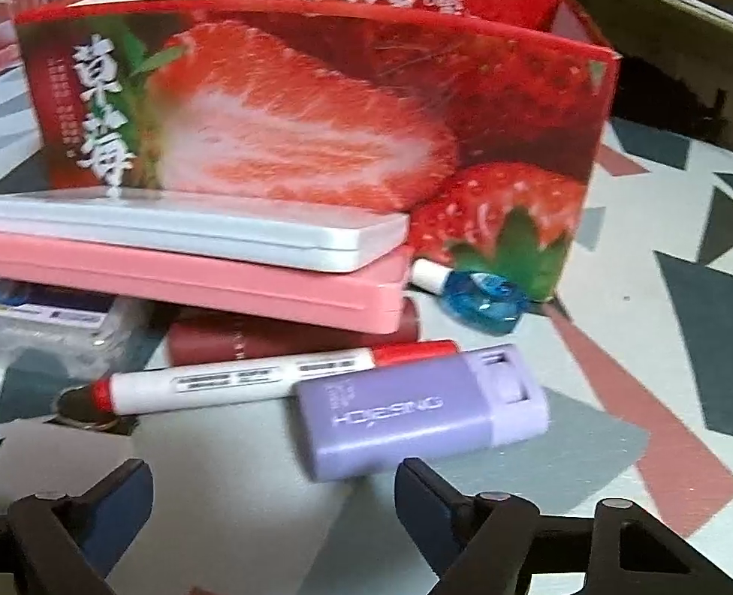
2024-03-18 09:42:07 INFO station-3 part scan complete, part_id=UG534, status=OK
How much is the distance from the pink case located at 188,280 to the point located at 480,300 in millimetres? roughly 132 millimeters
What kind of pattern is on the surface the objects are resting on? It has a pattern of scattered angular patches in grey, dark and reddish-pink tones on a pale background.
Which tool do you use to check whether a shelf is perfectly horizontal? A spirit level
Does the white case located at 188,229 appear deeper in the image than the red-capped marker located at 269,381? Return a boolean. false
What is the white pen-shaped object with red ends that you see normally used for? It looks like a marker, which is normally used for writing or drawing.
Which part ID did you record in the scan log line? UG534
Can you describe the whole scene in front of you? I see a tabletop with a large red box showing strawberries at the back and a white case stacked on a pink one in front of it. Nearer to me are a red-and-white marker and a purple case, with a small blue bottle with a white cap off to the right. My dark gripper fingers show along the bottom edge.
